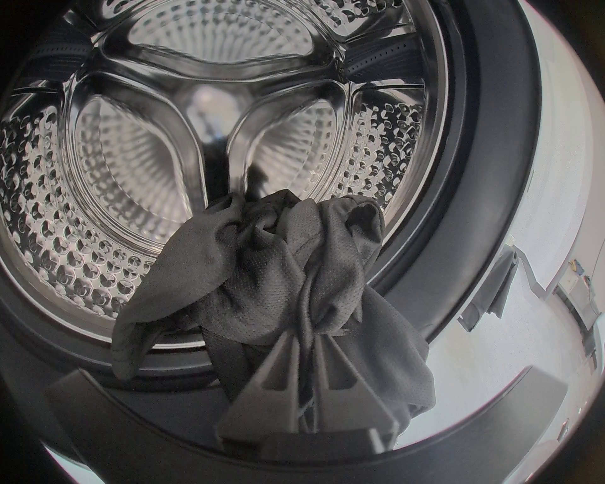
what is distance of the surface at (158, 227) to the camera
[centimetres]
Looks like 22.5 cm.

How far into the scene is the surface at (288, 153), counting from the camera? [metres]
Maybe 0.275 m.

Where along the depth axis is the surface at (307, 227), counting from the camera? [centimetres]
It's roughly 9.8 cm from the lens.

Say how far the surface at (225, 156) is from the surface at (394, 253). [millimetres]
Just about 230 mm.

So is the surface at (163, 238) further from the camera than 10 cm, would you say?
Yes

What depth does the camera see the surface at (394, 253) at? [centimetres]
Somewhere near 11.8 cm.

